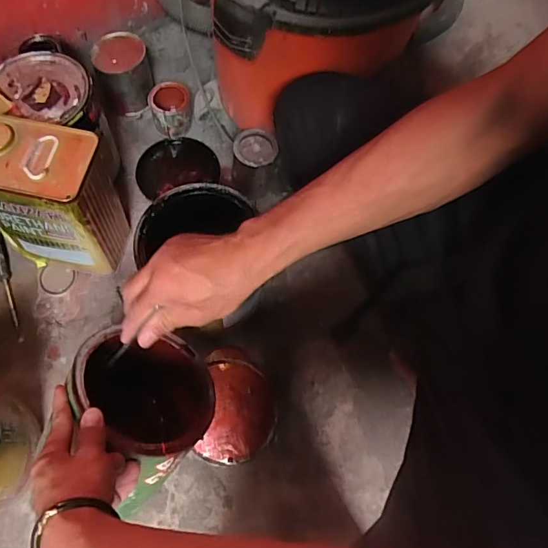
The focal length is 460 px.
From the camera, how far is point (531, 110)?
1.115 feet

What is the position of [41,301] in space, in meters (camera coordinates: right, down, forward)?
(-0.378, 0.045, 0.702)

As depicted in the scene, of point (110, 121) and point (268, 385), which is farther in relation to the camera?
point (110, 121)

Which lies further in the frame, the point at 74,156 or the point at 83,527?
the point at 74,156

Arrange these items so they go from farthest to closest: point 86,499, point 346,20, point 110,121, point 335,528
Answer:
point 110,121, point 335,528, point 346,20, point 86,499

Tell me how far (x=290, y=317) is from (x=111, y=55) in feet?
1.770

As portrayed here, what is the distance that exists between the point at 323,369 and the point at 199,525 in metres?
0.280

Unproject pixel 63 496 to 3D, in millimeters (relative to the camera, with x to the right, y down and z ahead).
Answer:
(-156, 165, 327)

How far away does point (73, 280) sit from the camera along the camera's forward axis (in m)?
0.718

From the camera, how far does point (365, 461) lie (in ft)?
2.235

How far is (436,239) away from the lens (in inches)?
16.41

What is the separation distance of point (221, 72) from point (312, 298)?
37.6cm

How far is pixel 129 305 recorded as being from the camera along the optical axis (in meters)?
0.454

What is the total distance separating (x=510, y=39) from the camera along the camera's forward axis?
0.920 metres

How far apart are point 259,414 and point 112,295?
0.298 metres

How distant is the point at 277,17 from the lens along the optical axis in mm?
512

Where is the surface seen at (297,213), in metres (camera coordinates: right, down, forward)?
(0.019, -0.054, 0.408)

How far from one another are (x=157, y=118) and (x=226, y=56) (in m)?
0.209

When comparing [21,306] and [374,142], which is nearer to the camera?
[374,142]

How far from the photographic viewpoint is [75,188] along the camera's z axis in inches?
20.29

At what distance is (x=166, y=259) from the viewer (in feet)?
1.368

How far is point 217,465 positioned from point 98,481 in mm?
336

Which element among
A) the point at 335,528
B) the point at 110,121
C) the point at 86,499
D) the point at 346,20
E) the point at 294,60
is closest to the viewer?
the point at 86,499
